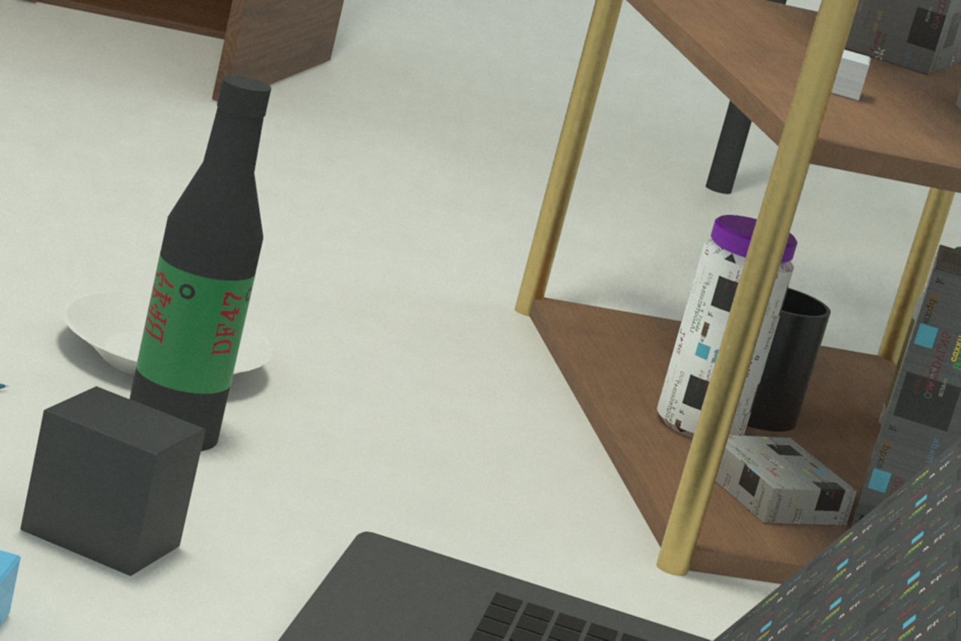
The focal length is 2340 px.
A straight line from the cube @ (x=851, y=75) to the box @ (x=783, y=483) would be 0.27 m long.
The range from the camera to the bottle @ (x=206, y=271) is 1.41 m.
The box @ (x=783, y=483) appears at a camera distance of 1.54 m.
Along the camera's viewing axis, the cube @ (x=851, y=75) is 1.52 m out.
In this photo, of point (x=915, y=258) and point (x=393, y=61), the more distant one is point (x=393, y=61).
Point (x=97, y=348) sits 1.54 m from the camera.
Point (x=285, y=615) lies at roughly 1.28 m from the camera.
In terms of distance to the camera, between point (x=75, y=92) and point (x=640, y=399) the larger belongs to point (x=75, y=92).
